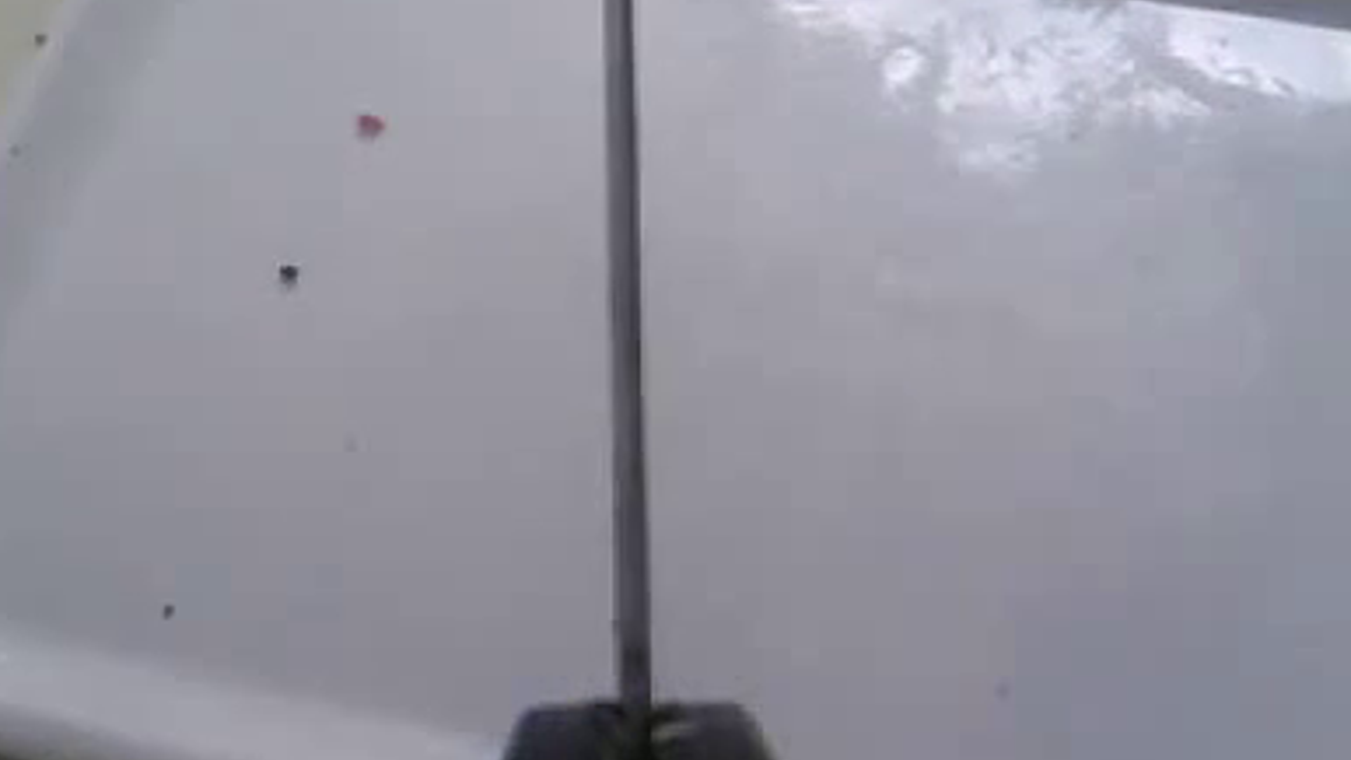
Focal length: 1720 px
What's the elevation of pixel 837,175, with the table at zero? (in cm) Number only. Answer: 0.0
